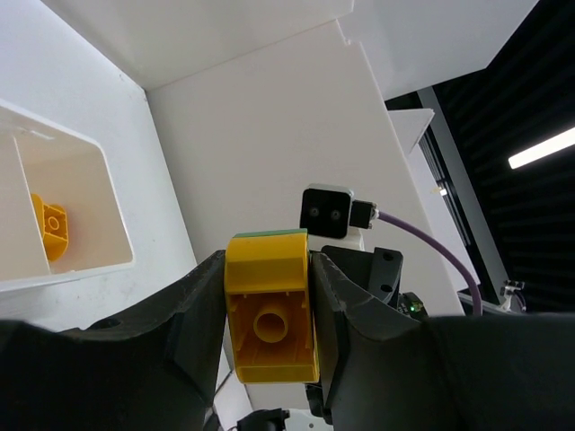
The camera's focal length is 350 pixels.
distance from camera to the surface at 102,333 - 0.062 m
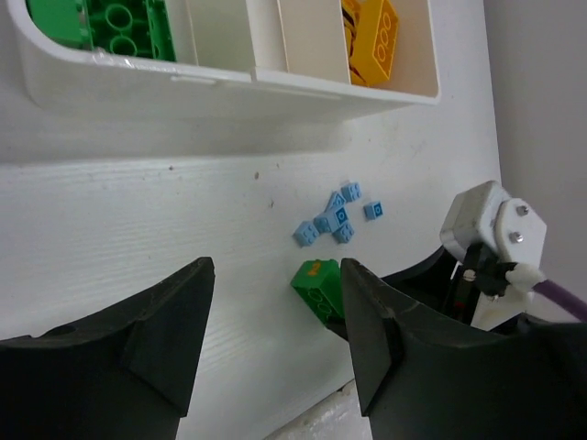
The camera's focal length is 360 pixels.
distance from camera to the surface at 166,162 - 0.235 m
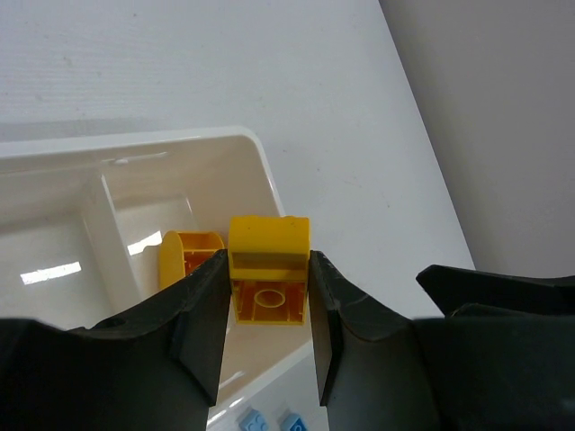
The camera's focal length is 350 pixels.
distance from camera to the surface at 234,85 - 0.344 m
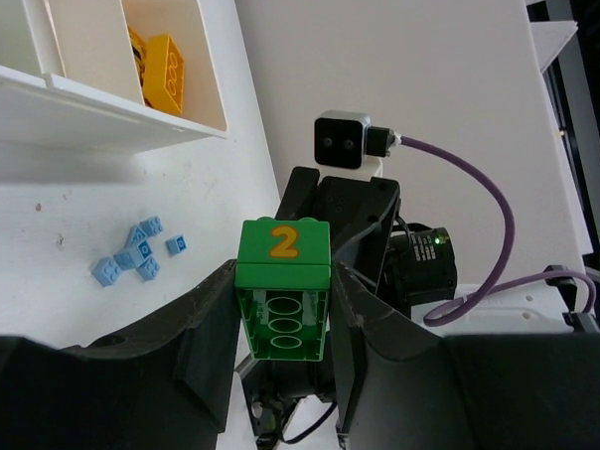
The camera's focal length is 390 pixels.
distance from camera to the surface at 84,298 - 0.281 m
